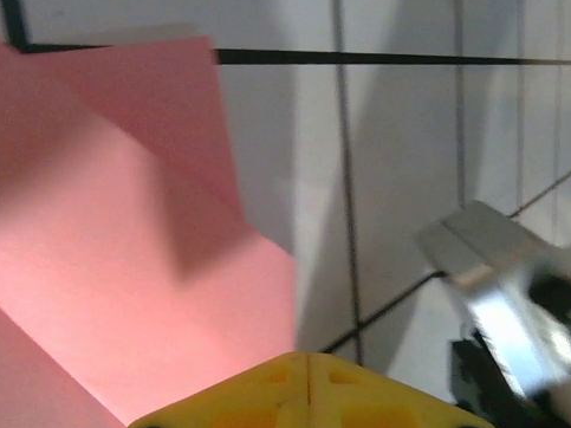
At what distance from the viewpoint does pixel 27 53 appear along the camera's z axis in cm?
8.7

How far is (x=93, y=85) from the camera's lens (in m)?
0.097

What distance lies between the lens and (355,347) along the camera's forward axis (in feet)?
0.589

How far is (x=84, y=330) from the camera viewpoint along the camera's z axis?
100 millimetres

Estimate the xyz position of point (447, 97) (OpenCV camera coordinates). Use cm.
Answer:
(7.7, -5.6, 22.0)

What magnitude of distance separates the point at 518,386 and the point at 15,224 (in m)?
0.121

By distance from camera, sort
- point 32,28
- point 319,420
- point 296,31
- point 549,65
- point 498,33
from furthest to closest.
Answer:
point 549,65, point 498,33, point 296,31, point 32,28, point 319,420

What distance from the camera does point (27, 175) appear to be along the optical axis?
89mm

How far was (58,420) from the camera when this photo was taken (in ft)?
0.322

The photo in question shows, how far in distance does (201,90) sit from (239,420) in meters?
0.078

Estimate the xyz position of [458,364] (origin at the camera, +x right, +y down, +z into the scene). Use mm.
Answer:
(65, 57, 175)

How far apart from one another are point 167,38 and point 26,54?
1.24 inches

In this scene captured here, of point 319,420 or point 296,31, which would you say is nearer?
point 319,420

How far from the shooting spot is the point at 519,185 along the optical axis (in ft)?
1.034

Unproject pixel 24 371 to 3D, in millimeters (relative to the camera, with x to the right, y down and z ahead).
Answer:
(-51, 31, 92)

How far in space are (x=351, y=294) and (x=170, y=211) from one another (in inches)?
3.39

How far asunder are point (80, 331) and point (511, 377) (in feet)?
0.338

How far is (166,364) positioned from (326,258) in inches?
2.61

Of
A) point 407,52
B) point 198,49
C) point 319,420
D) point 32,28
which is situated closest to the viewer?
point 319,420

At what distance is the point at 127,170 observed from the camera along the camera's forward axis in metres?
0.104

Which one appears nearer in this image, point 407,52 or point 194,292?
point 194,292

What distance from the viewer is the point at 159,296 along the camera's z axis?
0.113m

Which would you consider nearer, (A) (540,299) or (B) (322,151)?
(A) (540,299)
